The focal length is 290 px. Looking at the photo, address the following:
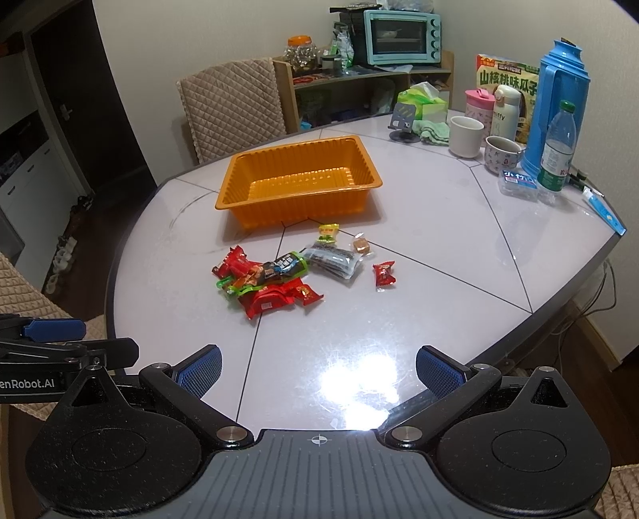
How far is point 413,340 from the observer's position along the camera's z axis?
13.76 inches

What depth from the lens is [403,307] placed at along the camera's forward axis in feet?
1.256

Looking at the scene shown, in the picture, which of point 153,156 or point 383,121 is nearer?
point 383,121

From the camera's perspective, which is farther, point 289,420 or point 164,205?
point 164,205

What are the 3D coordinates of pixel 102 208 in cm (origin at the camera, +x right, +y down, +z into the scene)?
(-209.4, -65.7, 226.8)

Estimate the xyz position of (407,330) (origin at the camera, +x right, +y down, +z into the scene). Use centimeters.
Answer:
(11.0, 6.8, 36.0)

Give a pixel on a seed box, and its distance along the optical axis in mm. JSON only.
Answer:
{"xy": [507, 76], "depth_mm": 555}

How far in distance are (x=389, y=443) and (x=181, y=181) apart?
80.2 centimetres

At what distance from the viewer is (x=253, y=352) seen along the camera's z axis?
36.5cm

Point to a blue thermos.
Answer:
[555,100]

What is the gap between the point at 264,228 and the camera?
1.706ft

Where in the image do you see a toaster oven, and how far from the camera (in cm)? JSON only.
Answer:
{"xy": [401, 38], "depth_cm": 110.5}

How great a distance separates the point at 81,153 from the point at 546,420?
3568mm

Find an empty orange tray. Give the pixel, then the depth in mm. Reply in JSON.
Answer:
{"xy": [224, 199], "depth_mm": 483}

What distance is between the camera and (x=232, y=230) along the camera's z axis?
1.741 feet

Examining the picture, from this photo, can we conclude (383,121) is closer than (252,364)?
No

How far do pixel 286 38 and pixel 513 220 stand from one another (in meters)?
1.405

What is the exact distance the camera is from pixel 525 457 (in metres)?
0.041

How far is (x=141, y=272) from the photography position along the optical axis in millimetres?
491

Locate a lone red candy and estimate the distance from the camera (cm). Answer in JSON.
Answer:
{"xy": [384, 274], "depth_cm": 39.9}

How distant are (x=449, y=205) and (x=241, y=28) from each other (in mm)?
1357

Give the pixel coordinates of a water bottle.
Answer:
(557, 147)

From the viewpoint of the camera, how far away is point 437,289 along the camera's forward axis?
39.5 centimetres
